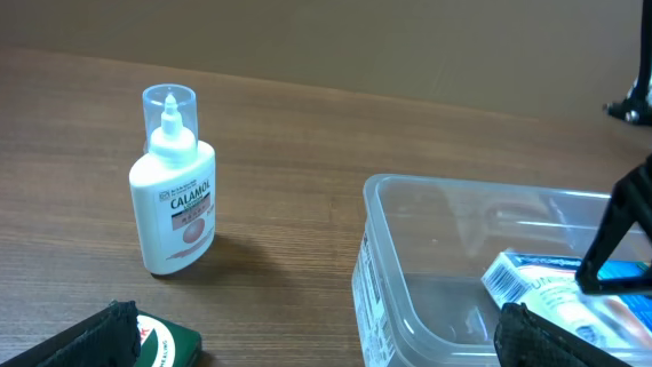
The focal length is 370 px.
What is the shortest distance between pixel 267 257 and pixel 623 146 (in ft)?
2.097

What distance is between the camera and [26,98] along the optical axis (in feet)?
1.426

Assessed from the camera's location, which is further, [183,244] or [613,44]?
[613,44]

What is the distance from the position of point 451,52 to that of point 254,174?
37.8 cm

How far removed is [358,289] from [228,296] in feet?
0.317

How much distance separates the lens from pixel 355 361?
0.250 metres

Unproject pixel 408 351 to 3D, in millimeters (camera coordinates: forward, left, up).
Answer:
(162, -36, -74)

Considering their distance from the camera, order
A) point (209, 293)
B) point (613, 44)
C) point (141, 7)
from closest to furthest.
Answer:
point (209, 293) → point (141, 7) → point (613, 44)

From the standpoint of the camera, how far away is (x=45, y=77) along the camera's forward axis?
0.480 meters

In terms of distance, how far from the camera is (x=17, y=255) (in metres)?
0.268

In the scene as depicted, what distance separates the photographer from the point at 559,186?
480 millimetres

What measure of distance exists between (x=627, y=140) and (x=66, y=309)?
81.8cm

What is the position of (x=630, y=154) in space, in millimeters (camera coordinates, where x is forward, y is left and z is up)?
(600, -490, 46)

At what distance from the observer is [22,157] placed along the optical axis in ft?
1.160

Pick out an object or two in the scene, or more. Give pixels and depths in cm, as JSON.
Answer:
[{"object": "calamine bottle", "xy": [174, 196], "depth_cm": 23.4}]

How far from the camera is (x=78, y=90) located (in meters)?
0.466

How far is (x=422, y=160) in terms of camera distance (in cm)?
47.4

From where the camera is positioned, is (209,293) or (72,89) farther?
(72,89)
